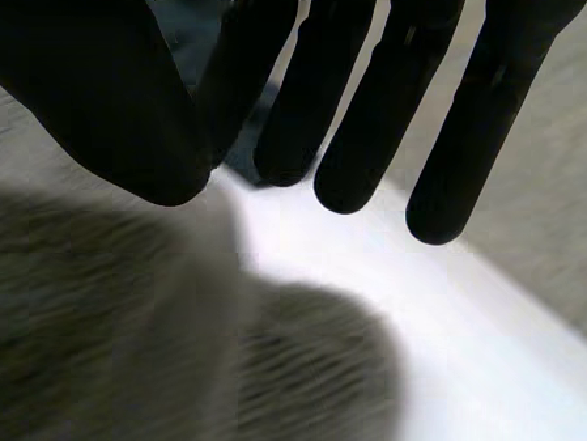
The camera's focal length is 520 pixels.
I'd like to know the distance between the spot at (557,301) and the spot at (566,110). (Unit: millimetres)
185 mm
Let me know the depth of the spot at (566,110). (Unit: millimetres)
509 mm
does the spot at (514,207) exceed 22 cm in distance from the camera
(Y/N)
Y
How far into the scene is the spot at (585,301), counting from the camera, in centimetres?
47.4 cm
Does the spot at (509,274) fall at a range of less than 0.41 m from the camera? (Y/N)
N
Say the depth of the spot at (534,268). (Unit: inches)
20.0 in
